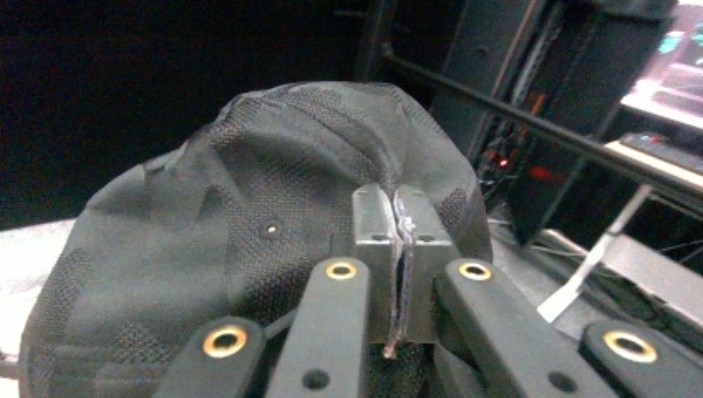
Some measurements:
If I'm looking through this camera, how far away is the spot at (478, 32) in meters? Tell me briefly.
Approximately 1.26 metres.

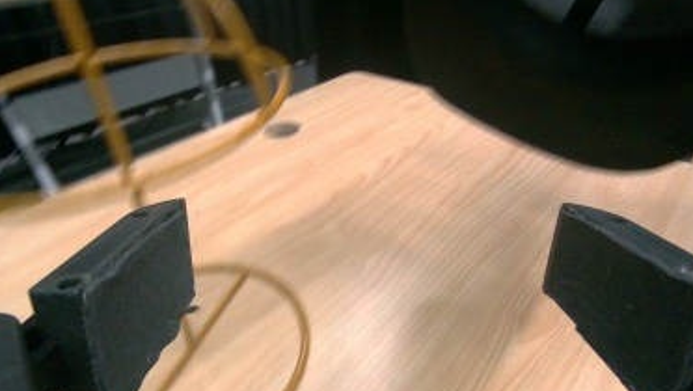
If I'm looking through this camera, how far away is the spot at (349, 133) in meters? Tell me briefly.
Approximately 0.55 metres.

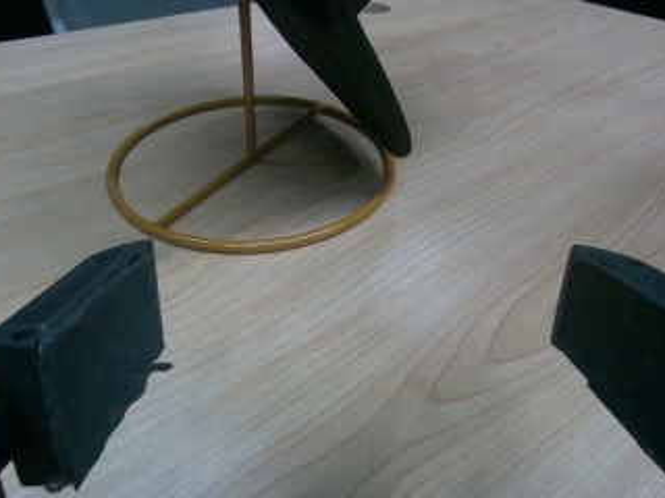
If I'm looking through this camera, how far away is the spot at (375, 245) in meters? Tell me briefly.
Approximately 0.21 metres.

